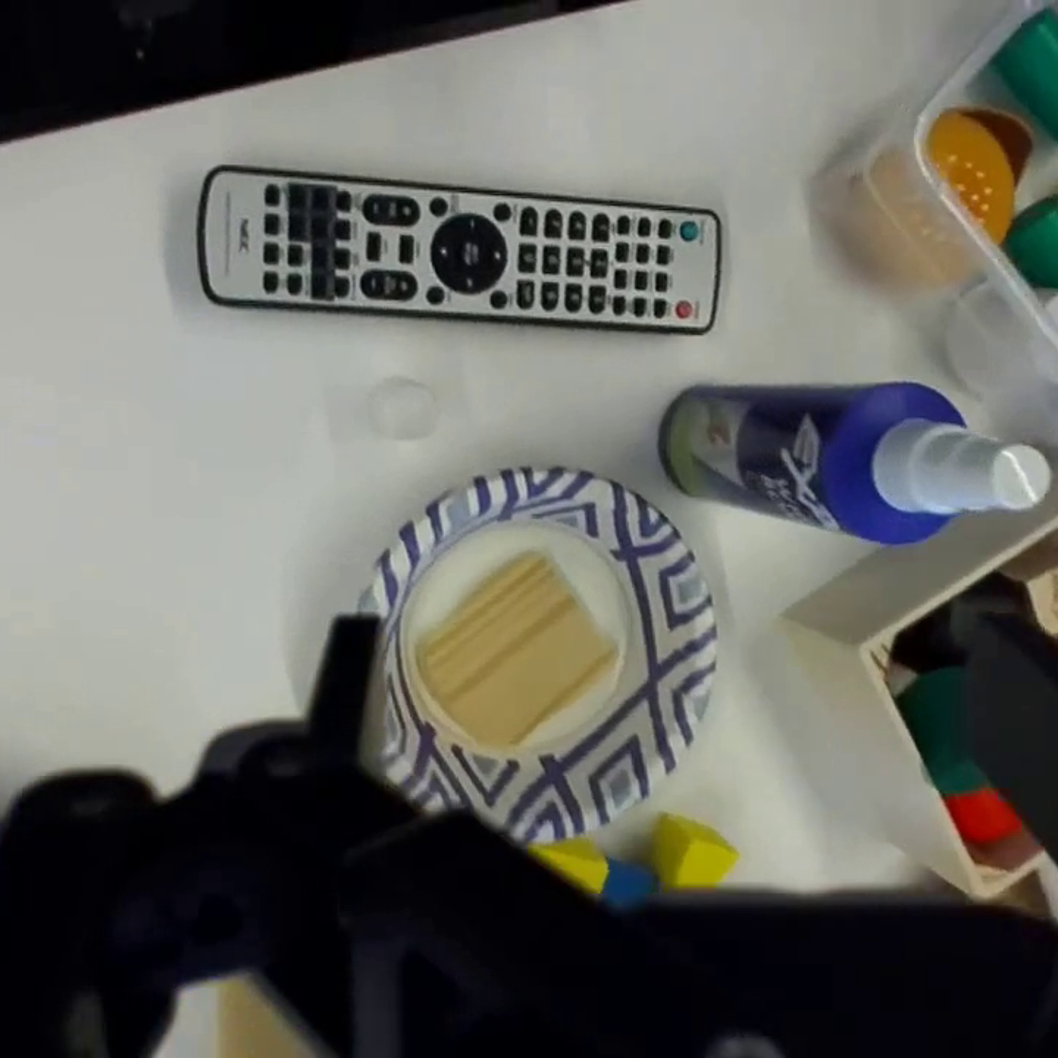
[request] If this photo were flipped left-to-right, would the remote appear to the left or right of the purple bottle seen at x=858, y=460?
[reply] Right
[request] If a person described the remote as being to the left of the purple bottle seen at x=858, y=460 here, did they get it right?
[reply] Yes
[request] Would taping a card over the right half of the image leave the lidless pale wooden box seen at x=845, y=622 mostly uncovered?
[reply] No
